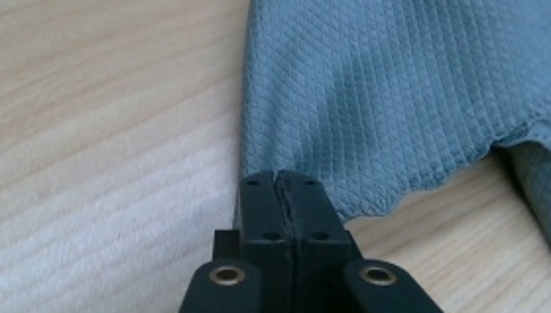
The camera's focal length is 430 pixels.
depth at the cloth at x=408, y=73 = 4.7 in
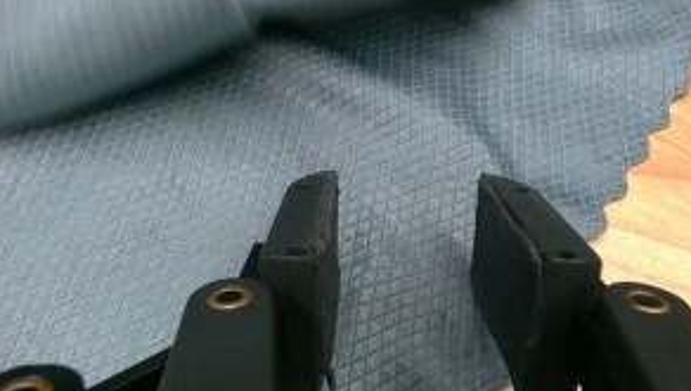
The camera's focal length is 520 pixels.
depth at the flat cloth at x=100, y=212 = 4.6 in
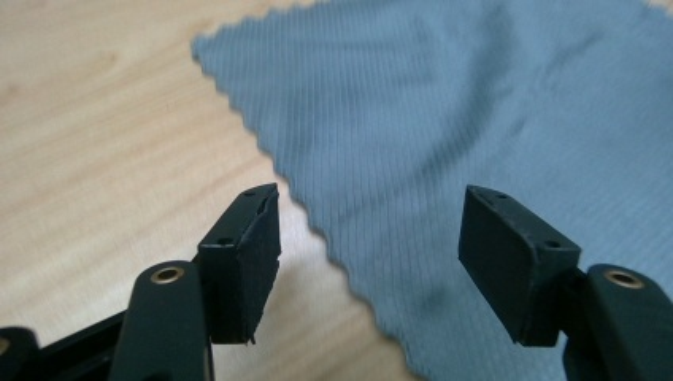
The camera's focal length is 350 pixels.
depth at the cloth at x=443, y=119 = 6.0 in
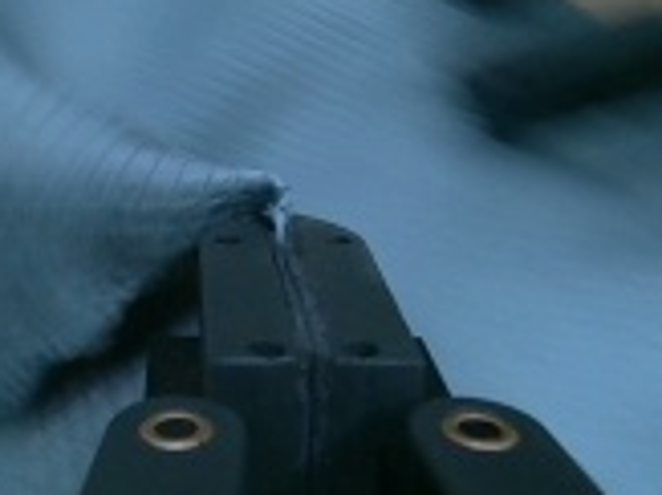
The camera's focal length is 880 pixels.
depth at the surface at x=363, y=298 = 3.7 in
